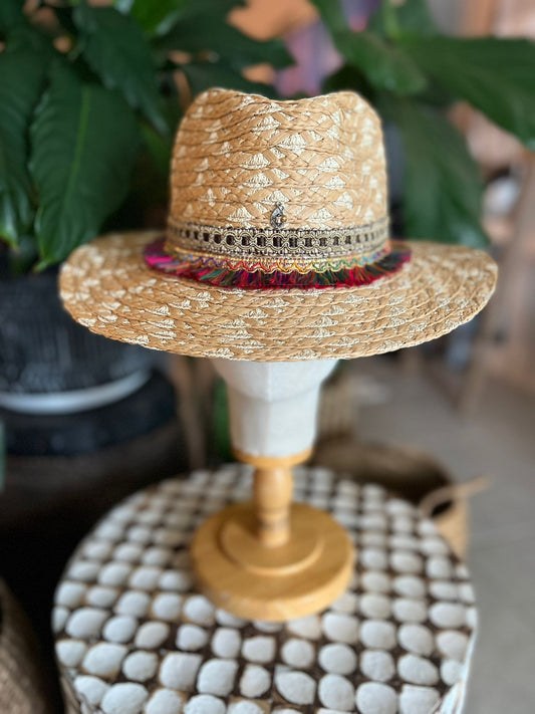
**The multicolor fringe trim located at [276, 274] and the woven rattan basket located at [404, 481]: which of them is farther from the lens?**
The woven rattan basket

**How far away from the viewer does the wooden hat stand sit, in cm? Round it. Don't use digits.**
Seventy-five centimetres

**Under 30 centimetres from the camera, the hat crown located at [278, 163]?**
Nope

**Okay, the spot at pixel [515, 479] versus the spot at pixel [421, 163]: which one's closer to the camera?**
The spot at pixel [421, 163]

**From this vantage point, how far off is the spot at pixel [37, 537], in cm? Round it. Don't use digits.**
Ninety-seven centimetres

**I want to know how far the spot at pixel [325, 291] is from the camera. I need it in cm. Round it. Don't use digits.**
Sixty centimetres

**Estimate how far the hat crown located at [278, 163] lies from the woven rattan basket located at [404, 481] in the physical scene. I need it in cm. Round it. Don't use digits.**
Sixty-nine centimetres

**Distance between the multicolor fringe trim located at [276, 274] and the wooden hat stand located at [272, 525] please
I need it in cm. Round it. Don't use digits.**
Twenty-eight centimetres

